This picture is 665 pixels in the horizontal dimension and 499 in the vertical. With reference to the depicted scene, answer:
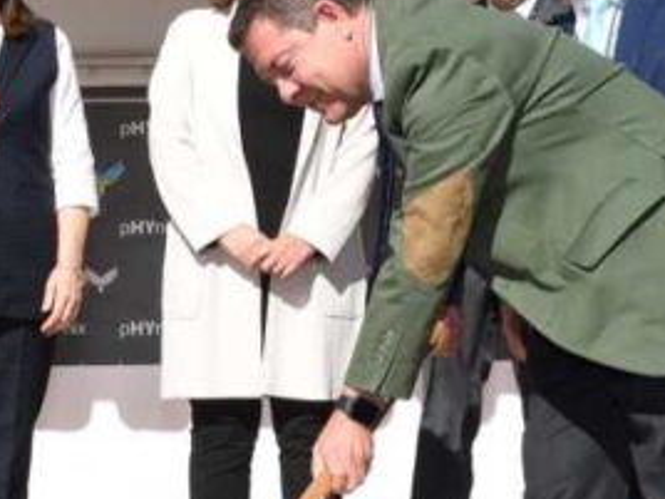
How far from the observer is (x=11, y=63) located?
356 centimetres

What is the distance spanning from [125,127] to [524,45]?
14.5 feet

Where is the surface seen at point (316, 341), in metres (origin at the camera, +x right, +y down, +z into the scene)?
(-0.03, 0.19, 3.60)

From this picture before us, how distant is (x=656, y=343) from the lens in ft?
7.95

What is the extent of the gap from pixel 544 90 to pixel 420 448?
4.52 ft

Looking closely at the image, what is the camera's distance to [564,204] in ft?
8.21

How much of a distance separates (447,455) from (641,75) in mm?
905

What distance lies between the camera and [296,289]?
3615 millimetres

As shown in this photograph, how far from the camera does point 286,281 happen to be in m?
3.62

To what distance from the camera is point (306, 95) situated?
245cm

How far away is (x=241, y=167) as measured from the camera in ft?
12.1

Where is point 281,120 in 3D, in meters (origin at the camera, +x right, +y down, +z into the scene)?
(-0.11, -0.27, 3.69)

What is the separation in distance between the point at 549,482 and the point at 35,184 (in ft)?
4.68

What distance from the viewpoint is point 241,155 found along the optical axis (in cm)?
370

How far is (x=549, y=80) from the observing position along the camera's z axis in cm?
253

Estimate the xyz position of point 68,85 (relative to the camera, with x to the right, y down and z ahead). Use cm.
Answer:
(-57, -35, 368)
